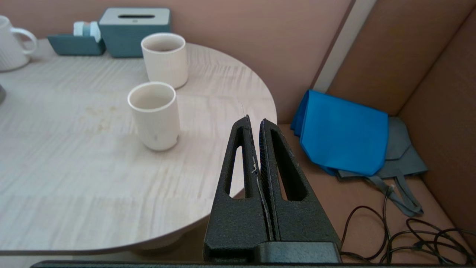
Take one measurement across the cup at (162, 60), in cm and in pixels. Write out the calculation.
Physical size ≈ 9.0 cm
Opposite edges: (145, 62), (186, 58)
Apparent size = √((186 − 145)² + (62 − 58)²) = 41 px
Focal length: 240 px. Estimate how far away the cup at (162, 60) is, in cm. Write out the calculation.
Distance = focal length × physical size / apparent size = 240 × 9.0 / 41 = 52.7 cm
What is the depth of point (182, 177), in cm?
39.0
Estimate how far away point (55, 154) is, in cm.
40.8
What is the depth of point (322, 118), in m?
0.787
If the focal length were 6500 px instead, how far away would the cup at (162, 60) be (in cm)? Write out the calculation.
Distance = focal length × physical size / apparent size = 6500 × 9.0 / 41 = 1426.8 cm
